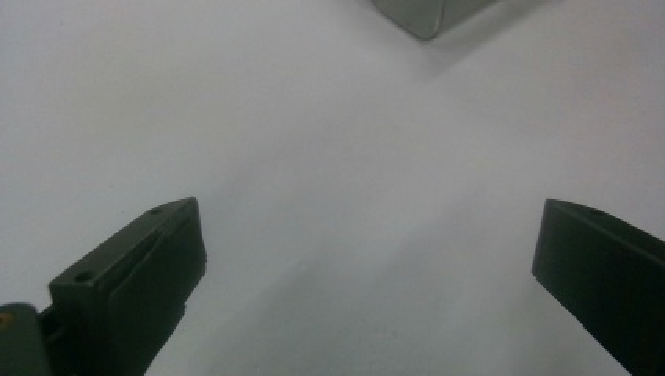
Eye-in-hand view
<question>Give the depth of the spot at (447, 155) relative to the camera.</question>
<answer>15.0 centimetres</answer>
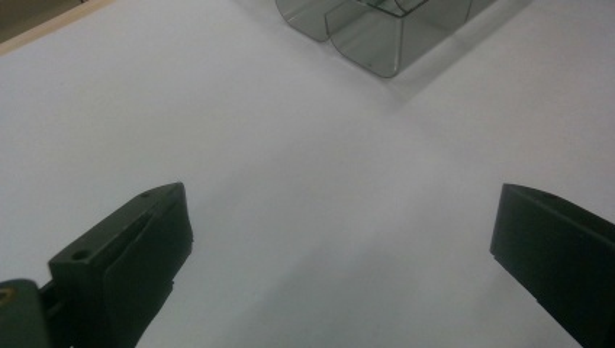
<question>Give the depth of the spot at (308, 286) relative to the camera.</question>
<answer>13.6 centimetres</answer>
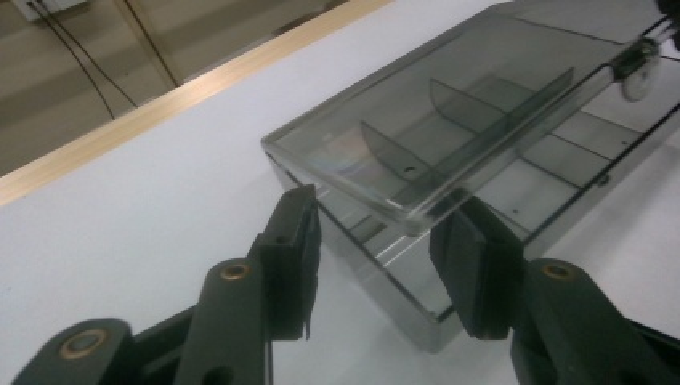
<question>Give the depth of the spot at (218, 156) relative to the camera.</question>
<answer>26.1 centimetres</answer>
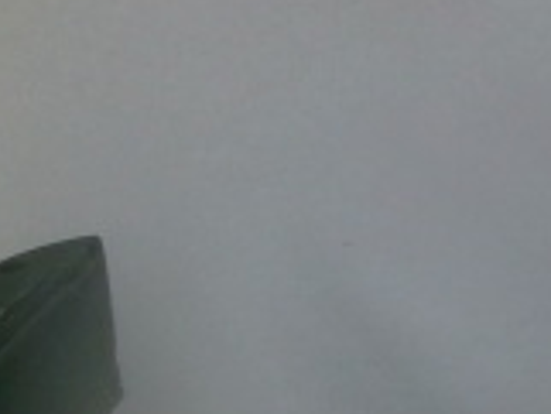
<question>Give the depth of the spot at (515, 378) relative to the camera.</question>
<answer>14.6 centimetres</answer>
